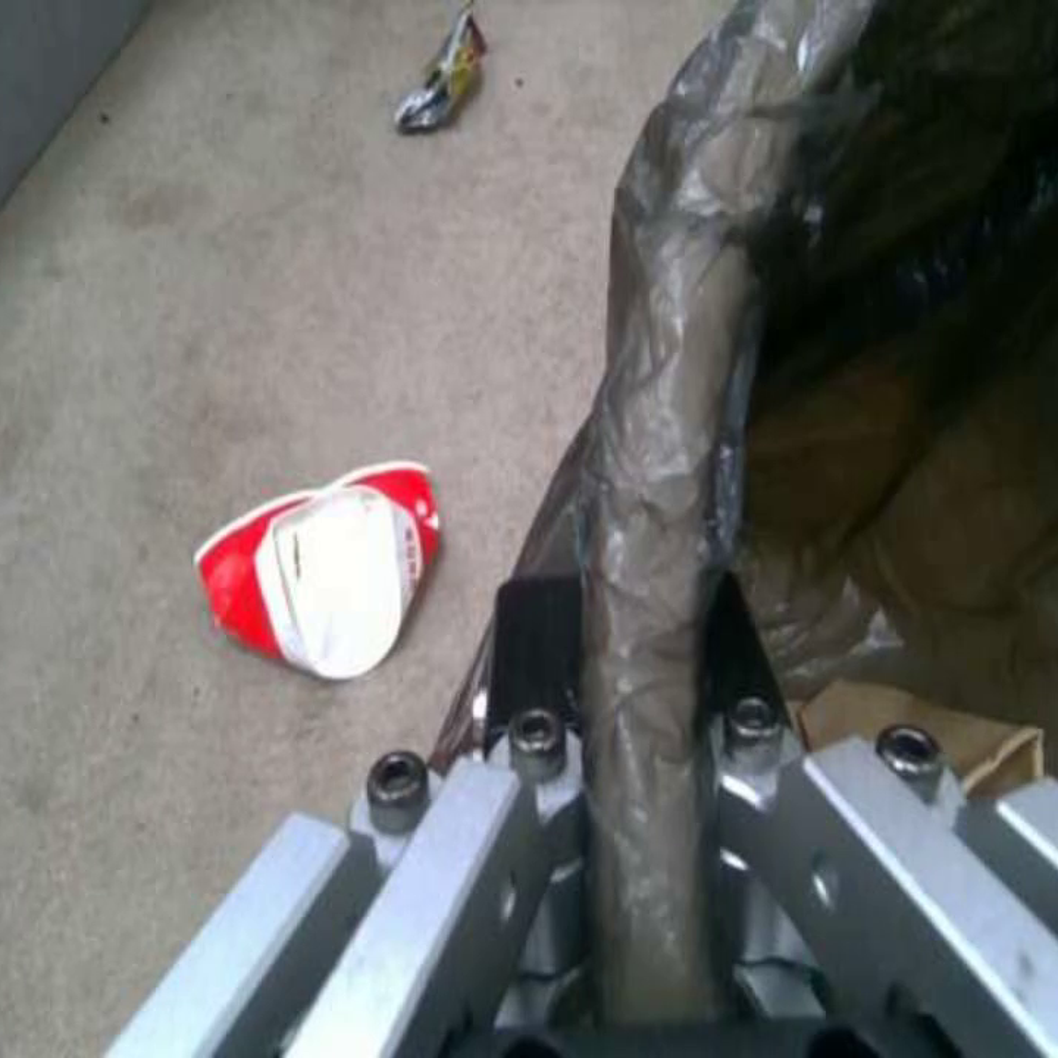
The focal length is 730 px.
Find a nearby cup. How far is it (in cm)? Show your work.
Location: (325, 566)
Endpoints: (217, 622), (438, 545)
Apparent size = √((438 − 217)² + (622 − 545)²) = 234 px
Physical size ≈ 14.4 cm
Distance from the camera = focal length × physical size ÷ apparent size = 730 × 14.4 ÷ 234 = 44.9 cm
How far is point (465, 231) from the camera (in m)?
0.725
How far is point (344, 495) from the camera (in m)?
0.481
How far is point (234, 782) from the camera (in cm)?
42.6
